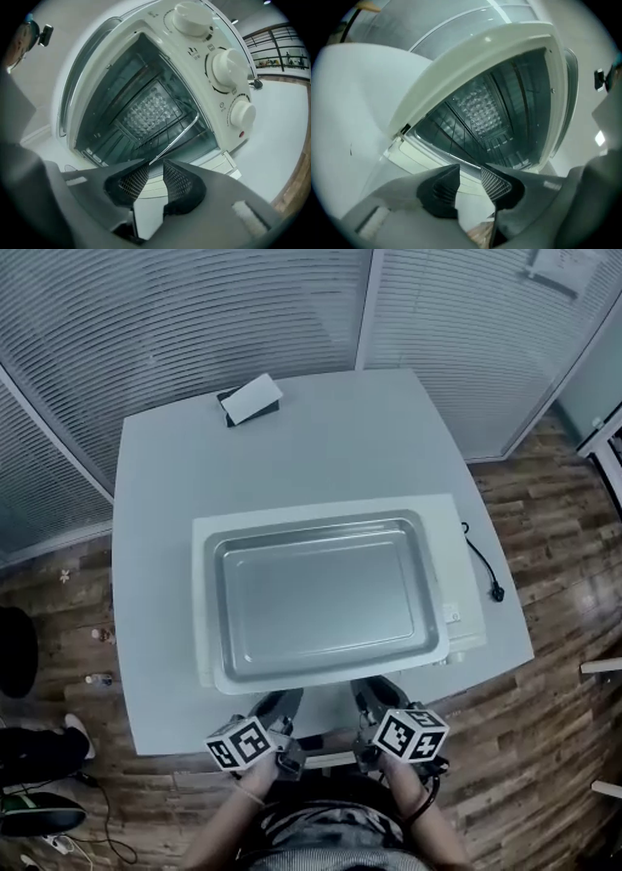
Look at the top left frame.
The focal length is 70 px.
Looking at this photo, what's the depth of pixel x=120, y=131?
Answer:
Around 35.1 centimeters.
At what distance from the camera does pixel x=137, y=127 appear?
Answer:
36.7 centimeters.
Depth of pixel x=113, y=150 from the viewer?
Answer:
Approximately 26.2 centimeters.
please estimate depth for pixel x=103, y=159
Answer:
Its depth is about 20.9 centimeters.
Tell me how far into the scene pixel x=187, y=76 sits, measured from the camera.
Answer:
That's 6.3 centimeters.
Depth check: which is nearer the camera, pixel x=220, y=142 or pixel x=108, y=133?
Answer:
I'd say pixel x=220, y=142.
Any idea how far pixel x=113, y=150 is from pixel x=137, y=127?
Answer:
Straight line: 15.9 centimeters.
